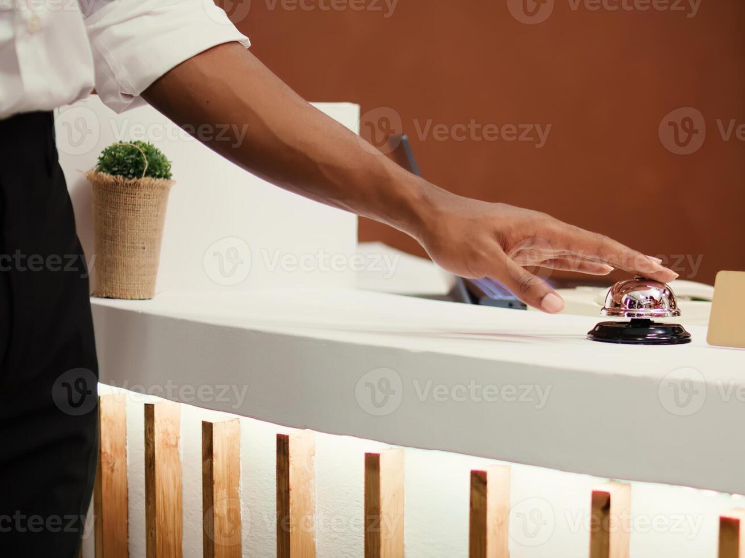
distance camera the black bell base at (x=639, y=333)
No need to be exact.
89 cm

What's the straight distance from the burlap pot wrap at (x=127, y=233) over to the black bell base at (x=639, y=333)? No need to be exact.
57 cm

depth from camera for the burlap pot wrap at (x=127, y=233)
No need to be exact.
115 cm

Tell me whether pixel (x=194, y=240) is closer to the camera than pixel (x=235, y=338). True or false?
False

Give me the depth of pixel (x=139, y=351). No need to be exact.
102 cm

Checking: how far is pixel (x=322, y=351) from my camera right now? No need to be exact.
86 cm

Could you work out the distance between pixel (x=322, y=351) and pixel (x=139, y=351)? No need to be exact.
25 cm

